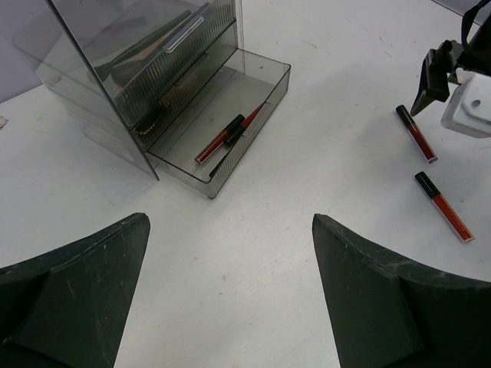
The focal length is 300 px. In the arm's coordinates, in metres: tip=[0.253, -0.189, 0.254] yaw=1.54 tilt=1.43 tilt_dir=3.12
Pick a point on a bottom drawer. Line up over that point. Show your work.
Bottom drawer: pixel (251, 80)
Where the gripper would land: (244, 306)
Gap right in the picture ≈ 0.011 m
Gap up in the picture ≈ 0.372 m
Picture right, in the arm's axes = (cos(yaw), sin(yaw)) = (cos(1.54), sin(1.54)) = (0.031, 1.000)
Picture up, in the arm's axes = (-sin(yaw), cos(yaw)) = (-1.000, 0.031)
Move = gap right × picture right + gap up × picture up = 0.011 × (0.031, 1.000) + 0.372 × (-1.000, 0.031) = (-0.372, 0.023) m
Goal = tip + move = (0.253, -0.189) + (-0.372, 0.023) = (-0.119, -0.166) m
Distance to move = √((-0.372)² + 0.023²) = 0.373 m
Lined up already (within 0.02 m)? 0.373 ≥ 0.02, so no
